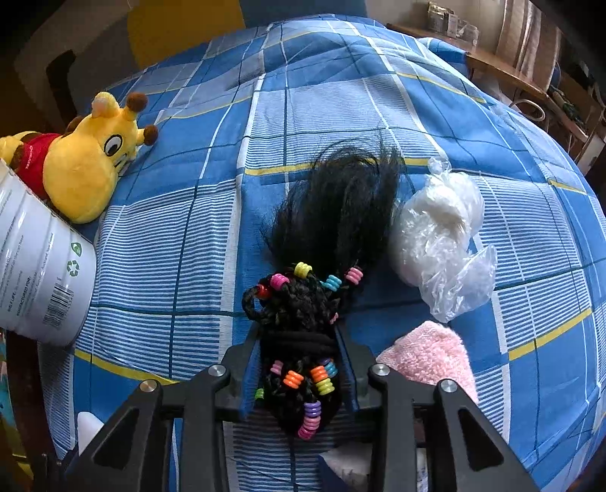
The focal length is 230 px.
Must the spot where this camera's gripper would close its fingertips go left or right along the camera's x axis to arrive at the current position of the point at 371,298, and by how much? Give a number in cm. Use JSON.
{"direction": "right", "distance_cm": 4.0}

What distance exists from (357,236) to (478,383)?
11.5 centimetres

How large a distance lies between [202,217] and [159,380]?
0.118 metres

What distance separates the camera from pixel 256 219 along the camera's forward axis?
0.153 metres

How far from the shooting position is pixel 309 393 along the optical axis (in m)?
0.084

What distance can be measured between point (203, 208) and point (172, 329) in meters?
0.091

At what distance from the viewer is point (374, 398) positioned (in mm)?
63

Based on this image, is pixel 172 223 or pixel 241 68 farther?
pixel 241 68

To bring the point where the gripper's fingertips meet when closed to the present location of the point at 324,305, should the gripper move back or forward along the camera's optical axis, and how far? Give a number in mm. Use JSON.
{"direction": "back", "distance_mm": 30}

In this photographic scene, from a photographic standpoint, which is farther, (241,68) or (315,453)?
(241,68)

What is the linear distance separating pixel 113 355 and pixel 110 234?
0.376 feet

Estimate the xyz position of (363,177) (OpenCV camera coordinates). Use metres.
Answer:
(0.033, -0.044, 0.110)

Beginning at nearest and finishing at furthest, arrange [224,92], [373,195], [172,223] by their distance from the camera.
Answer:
[373,195] < [172,223] < [224,92]

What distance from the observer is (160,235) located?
16.1 cm

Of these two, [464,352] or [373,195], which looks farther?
[373,195]

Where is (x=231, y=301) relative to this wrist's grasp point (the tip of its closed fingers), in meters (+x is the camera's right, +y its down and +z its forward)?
(-0.040, -0.014, 0.003)

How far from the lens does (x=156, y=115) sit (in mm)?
263

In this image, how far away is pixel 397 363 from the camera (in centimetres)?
8.1

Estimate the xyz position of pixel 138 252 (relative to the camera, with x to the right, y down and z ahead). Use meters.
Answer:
(-0.130, -0.010, 0.158)

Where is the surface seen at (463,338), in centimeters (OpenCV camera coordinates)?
(9.7, 4.3, 10.6)

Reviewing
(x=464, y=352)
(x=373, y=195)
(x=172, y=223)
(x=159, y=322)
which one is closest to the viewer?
(x=464, y=352)

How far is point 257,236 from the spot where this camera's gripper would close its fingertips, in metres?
0.064

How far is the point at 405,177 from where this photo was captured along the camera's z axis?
154 mm

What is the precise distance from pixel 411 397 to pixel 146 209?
230 mm

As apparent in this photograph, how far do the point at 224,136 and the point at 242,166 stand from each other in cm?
6.0

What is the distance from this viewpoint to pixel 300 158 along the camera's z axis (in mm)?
172

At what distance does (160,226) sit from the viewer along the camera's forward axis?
16.5 cm
